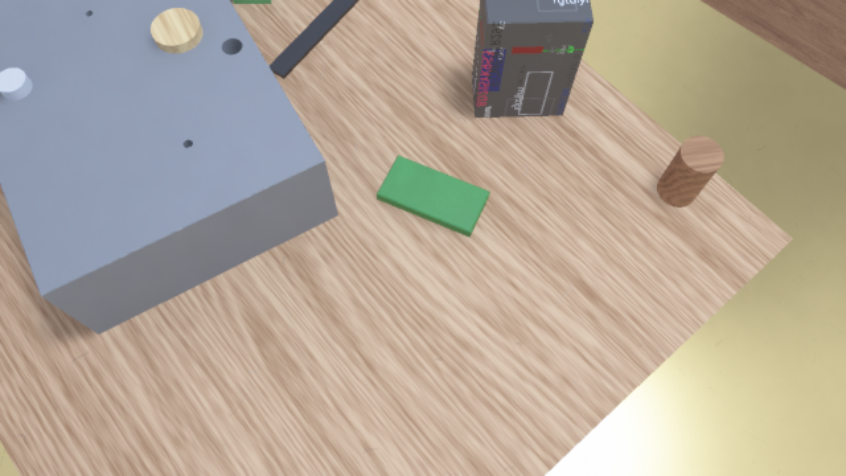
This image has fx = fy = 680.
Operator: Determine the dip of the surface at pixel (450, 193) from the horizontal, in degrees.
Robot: 0
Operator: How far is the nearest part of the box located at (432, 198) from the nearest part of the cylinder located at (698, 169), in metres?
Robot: 0.11
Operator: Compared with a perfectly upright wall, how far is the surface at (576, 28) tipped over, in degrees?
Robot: 1
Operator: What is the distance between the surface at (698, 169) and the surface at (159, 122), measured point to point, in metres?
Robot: 0.31
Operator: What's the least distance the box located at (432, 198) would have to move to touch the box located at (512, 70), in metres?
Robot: 0.05
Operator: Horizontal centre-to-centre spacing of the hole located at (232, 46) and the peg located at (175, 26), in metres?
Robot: 0.03
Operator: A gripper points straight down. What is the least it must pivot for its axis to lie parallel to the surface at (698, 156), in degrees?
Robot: 90
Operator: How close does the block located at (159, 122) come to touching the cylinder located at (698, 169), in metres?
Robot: 0.20
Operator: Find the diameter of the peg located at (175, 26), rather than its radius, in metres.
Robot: 0.03
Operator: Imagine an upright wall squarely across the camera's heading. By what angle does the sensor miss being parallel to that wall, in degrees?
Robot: 66
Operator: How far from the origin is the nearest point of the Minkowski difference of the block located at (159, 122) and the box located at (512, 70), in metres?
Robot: 0.11
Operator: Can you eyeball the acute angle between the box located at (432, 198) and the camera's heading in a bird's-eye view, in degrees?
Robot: 66
